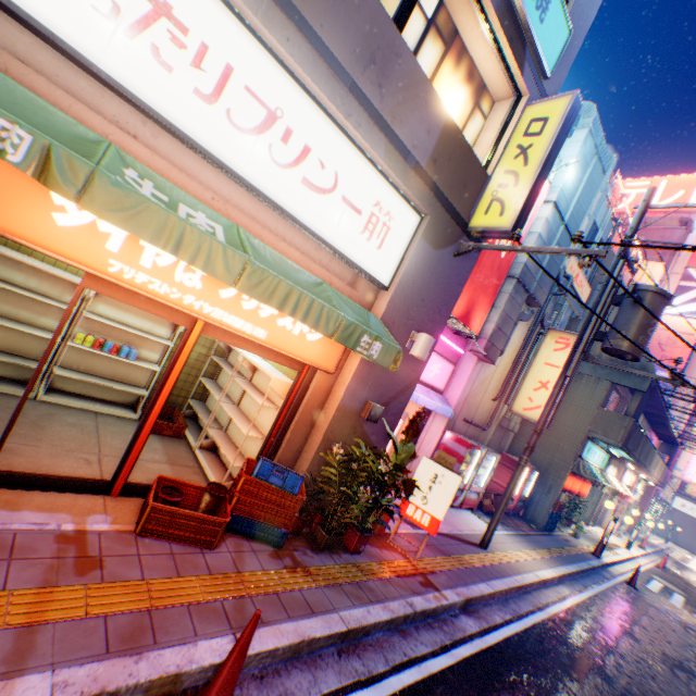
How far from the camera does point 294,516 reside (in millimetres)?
4828

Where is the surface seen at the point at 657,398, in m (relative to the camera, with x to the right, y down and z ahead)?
(14.20, 2.32, 15.98)

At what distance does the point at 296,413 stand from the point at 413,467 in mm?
6925

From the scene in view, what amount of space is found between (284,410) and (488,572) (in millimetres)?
5751

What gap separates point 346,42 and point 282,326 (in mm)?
3466

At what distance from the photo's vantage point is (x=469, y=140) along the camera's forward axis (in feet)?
21.4

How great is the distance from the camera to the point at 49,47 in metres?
3.06

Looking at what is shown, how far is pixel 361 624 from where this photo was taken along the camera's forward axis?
412cm

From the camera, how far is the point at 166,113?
3336 millimetres

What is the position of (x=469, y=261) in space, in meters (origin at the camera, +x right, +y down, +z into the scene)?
(2.27, -1.62, 6.51)

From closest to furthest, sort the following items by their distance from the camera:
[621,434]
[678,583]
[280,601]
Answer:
[280,601] < [621,434] < [678,583]

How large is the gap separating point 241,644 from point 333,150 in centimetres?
516

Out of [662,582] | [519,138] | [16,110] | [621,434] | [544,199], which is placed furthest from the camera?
[662,582]

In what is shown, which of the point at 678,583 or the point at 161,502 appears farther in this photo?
the point at 678,583

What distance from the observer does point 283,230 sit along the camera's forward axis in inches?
188

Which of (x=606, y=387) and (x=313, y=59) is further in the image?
(x=606, y=387)

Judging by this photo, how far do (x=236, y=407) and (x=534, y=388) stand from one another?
10.3 metres

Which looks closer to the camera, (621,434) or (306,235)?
(306,235)

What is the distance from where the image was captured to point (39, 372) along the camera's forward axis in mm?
3555

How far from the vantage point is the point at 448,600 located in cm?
552

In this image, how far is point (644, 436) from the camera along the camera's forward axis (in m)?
15.5

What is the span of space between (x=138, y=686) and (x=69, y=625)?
71 cm

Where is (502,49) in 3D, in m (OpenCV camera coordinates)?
(2.53, -4.87, 5.67)
